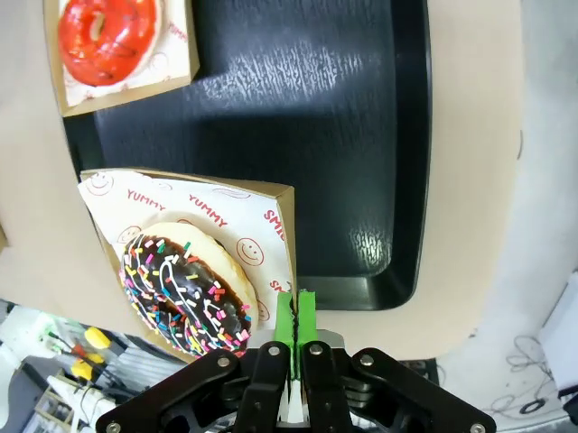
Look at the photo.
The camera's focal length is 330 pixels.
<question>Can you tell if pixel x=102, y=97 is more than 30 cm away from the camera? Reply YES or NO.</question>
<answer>NO.</answer>
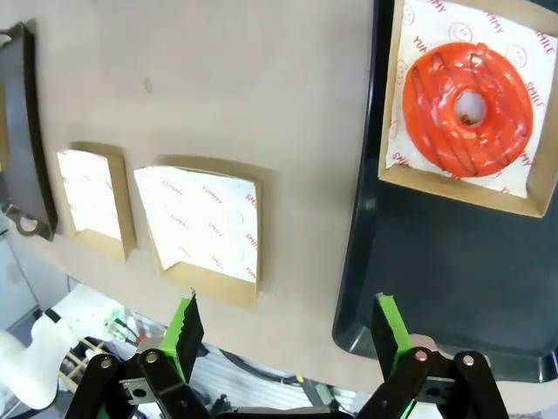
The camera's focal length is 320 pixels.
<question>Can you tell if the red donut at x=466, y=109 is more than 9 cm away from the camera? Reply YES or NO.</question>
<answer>YES.</answer>
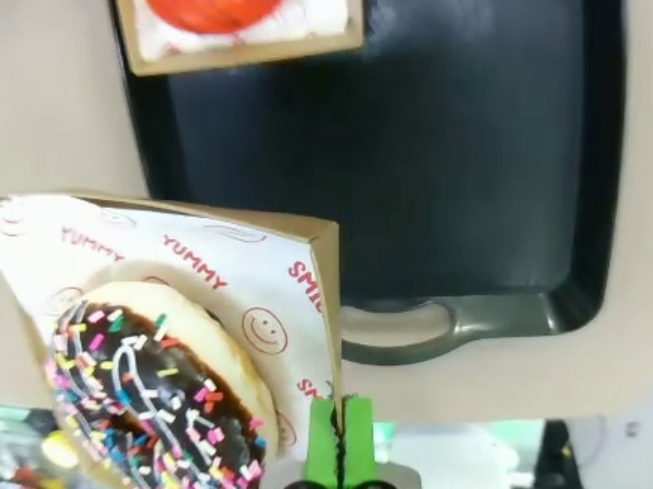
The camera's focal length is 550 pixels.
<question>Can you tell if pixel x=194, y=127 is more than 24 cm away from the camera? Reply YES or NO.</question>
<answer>YES.</answer>
